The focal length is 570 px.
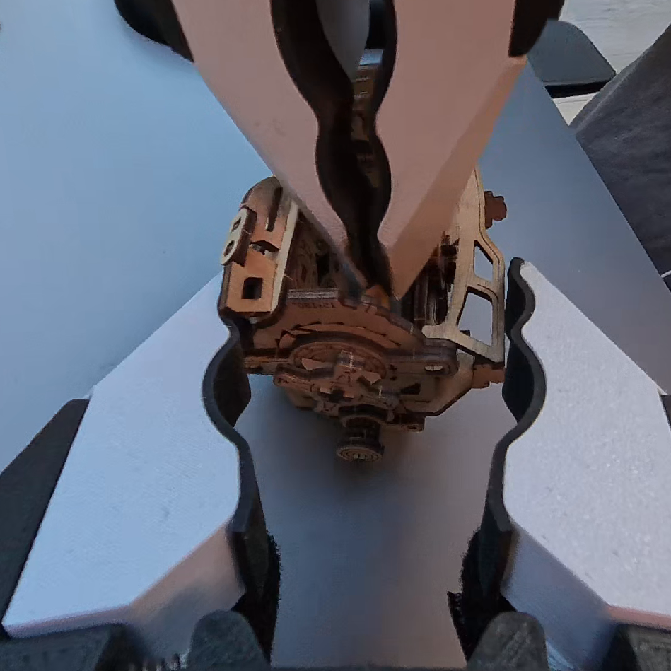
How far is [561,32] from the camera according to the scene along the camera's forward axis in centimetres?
50.7

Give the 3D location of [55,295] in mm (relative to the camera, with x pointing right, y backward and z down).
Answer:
(-92, -199, -14)

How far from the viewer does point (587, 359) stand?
96mm

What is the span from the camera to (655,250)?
0.256 meters

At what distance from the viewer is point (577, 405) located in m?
0.086

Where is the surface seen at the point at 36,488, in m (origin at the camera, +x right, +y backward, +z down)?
(-0.039, -0.081, 0.020)

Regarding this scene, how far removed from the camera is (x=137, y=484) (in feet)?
0.263

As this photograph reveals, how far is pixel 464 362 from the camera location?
14.2cm

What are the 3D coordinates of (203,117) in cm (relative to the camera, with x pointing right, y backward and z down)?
(-5.4, -24.5, -9.4)

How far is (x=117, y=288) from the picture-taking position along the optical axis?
20.2 centimetres

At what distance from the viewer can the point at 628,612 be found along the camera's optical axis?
0.197 ft

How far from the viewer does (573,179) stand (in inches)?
9.62
